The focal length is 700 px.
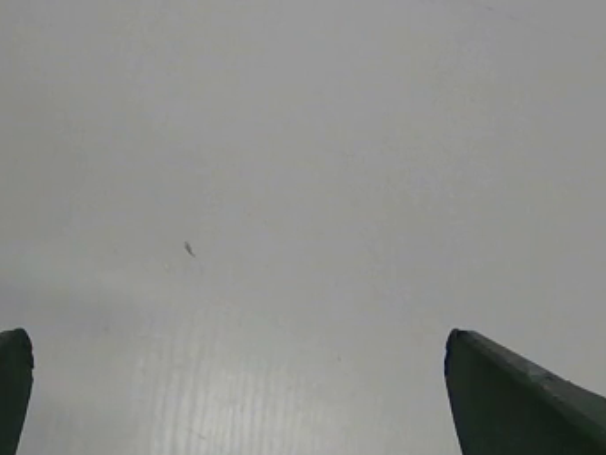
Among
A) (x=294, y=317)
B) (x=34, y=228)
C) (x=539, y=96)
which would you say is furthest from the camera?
(x=539, y=96)

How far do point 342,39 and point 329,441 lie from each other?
194mm

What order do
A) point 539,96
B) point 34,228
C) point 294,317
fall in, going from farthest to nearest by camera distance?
1. point 539,96
2. point 294,317
3. point 34,228

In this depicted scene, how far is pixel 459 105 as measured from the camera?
37.5 centimetres

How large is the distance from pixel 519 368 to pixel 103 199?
21.3 centimetres

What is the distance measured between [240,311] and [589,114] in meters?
0.239

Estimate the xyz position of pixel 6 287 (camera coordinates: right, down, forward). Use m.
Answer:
(-0.119, 0.023, 0.268)

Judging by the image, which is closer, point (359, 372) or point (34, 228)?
point (34, 228)

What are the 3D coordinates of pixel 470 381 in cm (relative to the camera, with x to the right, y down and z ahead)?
(3.2, 3.0, 13.7)

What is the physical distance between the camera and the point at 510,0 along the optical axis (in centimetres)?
39.8

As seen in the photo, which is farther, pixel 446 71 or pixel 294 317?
pixel 446 71

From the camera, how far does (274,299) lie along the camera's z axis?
316mm

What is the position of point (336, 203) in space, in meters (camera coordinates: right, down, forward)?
(0.016, -0.012, 0.337)

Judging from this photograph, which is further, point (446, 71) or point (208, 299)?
point (446, 71)

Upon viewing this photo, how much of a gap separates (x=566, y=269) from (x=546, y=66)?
11.3 cm

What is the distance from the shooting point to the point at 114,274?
0.287m

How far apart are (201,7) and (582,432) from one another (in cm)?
27.5

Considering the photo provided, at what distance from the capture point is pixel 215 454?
0.295 meters

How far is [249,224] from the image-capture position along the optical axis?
31.6 centimetres

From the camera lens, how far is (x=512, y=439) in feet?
0.377

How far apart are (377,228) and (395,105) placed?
0.064 metres

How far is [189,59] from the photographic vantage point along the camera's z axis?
31.5cm

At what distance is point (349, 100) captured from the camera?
0.348 m
